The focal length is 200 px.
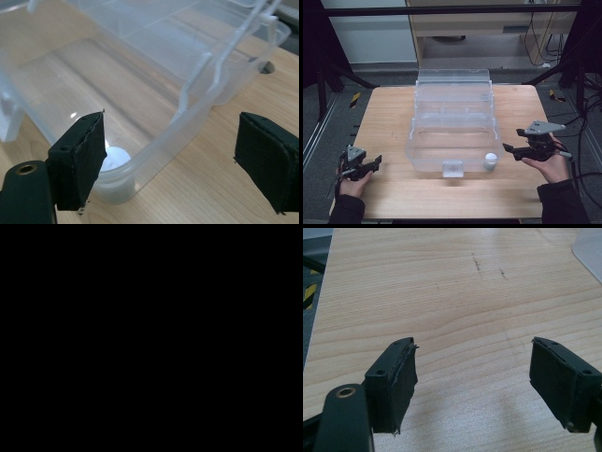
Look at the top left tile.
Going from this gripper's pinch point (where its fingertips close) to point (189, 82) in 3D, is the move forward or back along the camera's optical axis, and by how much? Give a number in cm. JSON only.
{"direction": "forward", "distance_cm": 7.2}

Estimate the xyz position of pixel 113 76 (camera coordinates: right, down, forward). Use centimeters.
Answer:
(-6.1, -6.1, 34.8)

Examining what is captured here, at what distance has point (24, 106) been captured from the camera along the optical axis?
18.3cm

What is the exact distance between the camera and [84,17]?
463mm

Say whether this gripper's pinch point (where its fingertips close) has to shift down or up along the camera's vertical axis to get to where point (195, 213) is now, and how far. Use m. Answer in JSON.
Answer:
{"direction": "down", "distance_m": 0.102}

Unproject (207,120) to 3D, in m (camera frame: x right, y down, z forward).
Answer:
(0.086, 0.012, 0.297)

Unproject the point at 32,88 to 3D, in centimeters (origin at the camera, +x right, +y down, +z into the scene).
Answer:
(-18.7, -3.8, 32.5)

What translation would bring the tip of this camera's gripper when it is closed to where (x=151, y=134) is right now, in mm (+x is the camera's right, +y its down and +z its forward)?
(-7, 23, 166)

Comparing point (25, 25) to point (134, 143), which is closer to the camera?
point (134, 143)

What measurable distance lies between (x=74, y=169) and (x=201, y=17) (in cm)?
48.4

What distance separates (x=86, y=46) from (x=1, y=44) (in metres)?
0.163

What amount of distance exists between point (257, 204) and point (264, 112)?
14.5 centimetres

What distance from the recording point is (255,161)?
8.4 cm

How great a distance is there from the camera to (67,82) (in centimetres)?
33.5

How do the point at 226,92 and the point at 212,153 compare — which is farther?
the point at 226,92

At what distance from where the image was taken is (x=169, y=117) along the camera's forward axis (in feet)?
0.975

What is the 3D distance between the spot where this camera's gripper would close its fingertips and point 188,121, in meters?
0.073

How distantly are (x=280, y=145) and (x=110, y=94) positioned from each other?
276 mm

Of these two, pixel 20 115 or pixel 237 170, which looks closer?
pixel 20 115

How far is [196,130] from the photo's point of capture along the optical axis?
0.284 m

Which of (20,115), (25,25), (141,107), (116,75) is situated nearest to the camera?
(20,115)

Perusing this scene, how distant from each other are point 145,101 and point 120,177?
17.9 cm

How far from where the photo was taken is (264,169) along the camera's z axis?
7.9cm

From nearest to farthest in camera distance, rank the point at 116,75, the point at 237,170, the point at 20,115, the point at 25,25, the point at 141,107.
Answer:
the point at 20,115
the point at 237,170
the point at 141,107
the point at 116,75
the point at 25,25

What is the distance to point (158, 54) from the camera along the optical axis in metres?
0.382

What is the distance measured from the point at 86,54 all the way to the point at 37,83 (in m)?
0.101

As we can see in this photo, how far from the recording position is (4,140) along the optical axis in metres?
0.207
